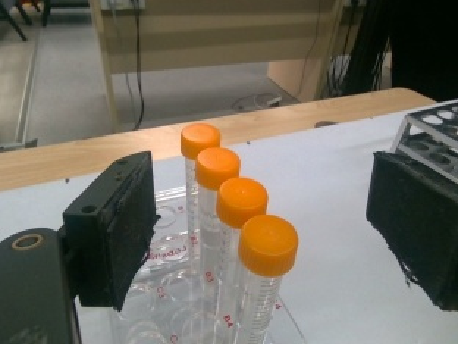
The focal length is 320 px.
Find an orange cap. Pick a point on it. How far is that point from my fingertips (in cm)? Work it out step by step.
Where the fingertips would meet: pixel (256, 173), depth ≈ 11.2 cm
Orange cap: pixel (269, 237), depth ≈ 11.3 cm
Ahead = object depth − fingertip depth = 11.3 − 11.2 = 0.1 cm
Right of the fingertips ≈ 0.5 cm
Down from the fingertips ≈ 2.3 cm
Distance = √(ahead² + right² + down²) = √(0.1² + 0.5² + 2.3²) = 2.4 cm
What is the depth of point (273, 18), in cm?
150.9
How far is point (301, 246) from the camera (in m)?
0.264
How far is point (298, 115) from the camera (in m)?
0.493
